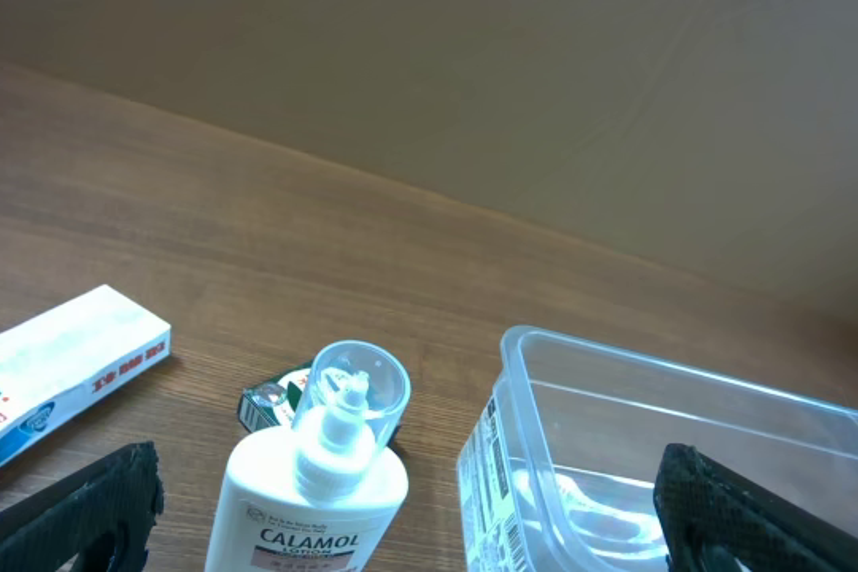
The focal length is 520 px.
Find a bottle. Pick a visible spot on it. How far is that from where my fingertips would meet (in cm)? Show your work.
Where the fingertips would meet: at (407, 469), depth ≈ 9.5 cm
Bottle: at (312, 494), depth ≈ 15.5 cm
Forward = object depth - fingertip depth = 15.5 - 9.5 = 6.0 cm
Right of the fingertips ≈ -2.9 cm
Down from the fingertips ≈ 2.9 cm
Total distance = sqrt(forward^2 + right^2 + down^2) = sqrt(6.0^2 + (-2.9)^2 + 2.9^2) = 7.3 cm
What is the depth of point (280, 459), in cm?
16.1
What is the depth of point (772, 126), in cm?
57.4
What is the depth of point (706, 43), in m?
0.53
